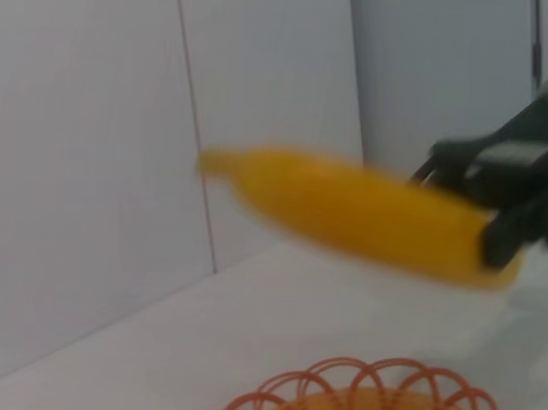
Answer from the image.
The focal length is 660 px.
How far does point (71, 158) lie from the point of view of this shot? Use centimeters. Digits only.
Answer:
56.8
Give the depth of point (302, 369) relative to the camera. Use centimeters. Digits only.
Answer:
47.7
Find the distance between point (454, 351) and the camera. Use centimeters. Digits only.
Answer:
48.2
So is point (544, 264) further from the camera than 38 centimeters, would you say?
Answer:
yes
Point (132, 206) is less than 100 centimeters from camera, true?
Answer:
yes
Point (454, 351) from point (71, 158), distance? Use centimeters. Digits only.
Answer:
34.9
